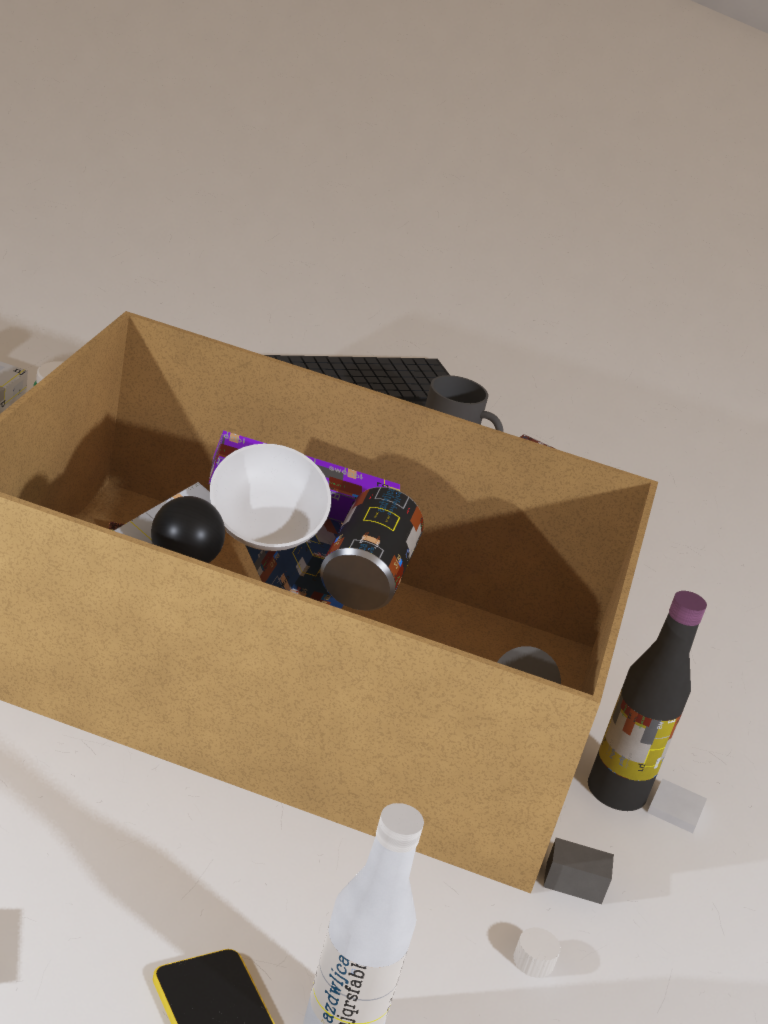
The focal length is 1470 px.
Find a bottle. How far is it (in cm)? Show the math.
Pixel: (647, 711)
Endpoints: (622, 688), (682, 712)
Apparent size = √((682 - 622)² + (712 - 688)²) = 65 px
Physical size ≈ 5.9 cm
Depth = focal length × physical size / apparent size = 1470 × 5.9 / 65 = 133.4 cm
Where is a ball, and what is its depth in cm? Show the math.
Pixel: (189, 528)
Endpoints: (156, 514), (224, 537)
Apparent size = √((224 - 156)² + (537 - 514)²) = 72 px
Physical size ≈ 6.4 cm
Depth = focal length × physical size / apparent size = 1470 × 6.4 / 72 = 130.7 cm
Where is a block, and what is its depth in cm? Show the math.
Pixel: (578, 870)
Endpoints: (547, 861), (610, 880)
Apparent size = √((610 - 547)² + (880 - 861)²) = 66 px
Physical size ≈ 5.7 cm
Depth = focal length × physical size / apparent size = 1470 × 5.7 / 66 = 127.0 cm
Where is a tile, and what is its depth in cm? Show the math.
Pixel: (677, 805)
Endpoints: (655, 795), (699, 815)
Apparent size = √((699 - 655)² + (815 - 795)²) = 48 px
Physical size ≈ 4.5 cm
Depth = focal length × physical size / apparent size = 1470 × 4.5 / 48 = 137.8 cm
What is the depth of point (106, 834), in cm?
125.0
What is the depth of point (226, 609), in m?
1.239
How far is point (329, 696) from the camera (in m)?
1.253
